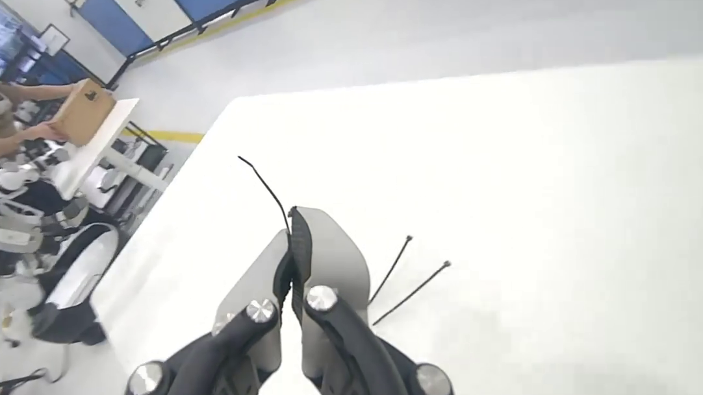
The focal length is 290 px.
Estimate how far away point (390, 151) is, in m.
0.383
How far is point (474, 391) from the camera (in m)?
0.224
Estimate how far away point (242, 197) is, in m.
0.518
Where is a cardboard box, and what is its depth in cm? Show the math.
Location: (86, 107)
Edge pixels: (66, 135), (102, 88)
Span in pixels = √((102 - 66)² + (135 - 88)²) = 59 px
Physical span ≈ 30.3 cm
Distance = focal length · physical span / span in pixels = 290 · 30.3 / 59 = 148.9 cm
